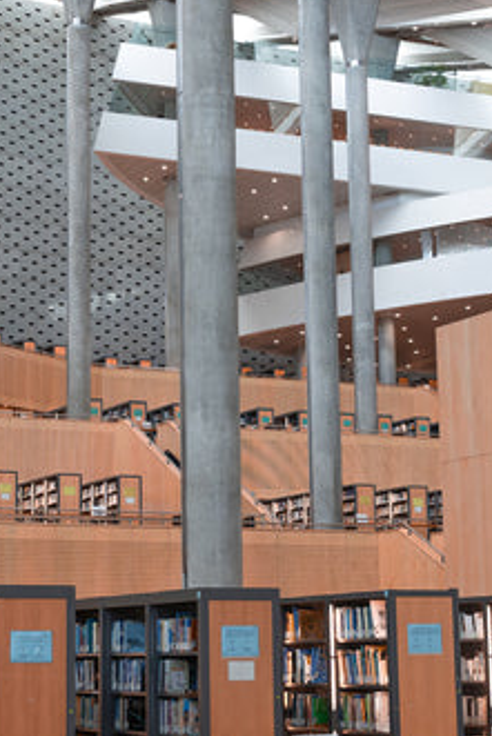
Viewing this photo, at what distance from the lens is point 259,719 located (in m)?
9.30

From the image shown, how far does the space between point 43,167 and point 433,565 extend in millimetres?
14491

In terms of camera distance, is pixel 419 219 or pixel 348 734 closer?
pixel 348 734

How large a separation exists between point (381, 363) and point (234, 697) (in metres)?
25.5

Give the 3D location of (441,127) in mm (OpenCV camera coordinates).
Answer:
(3928, -4833, 34234)

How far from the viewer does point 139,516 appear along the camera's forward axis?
17.8 metres

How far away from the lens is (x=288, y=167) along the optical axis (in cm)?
3133

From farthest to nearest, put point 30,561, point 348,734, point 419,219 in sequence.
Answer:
point 419,219, point 30,561, point 348,734

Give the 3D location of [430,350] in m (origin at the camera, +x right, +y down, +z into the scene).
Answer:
(4.12, -0.40, 38.13)

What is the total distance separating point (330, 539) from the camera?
1887 cm

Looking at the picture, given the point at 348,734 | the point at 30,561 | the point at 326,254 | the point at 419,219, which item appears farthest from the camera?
the point at 419,219

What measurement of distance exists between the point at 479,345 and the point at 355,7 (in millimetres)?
11755

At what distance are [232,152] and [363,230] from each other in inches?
562

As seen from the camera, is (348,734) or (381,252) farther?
(381,252)

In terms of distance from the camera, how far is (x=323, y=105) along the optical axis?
21830 mm

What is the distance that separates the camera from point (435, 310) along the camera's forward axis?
33655 millimetres

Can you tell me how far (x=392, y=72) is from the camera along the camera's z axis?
3367 centimetres

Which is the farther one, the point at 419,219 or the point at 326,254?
the point at 419,219

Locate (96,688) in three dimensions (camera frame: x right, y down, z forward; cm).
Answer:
(-93, 200, 1057)

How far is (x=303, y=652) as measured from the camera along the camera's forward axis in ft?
39.9

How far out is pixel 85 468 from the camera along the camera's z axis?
22466 mm

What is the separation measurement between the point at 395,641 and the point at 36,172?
2060 cm

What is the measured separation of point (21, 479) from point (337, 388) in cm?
443
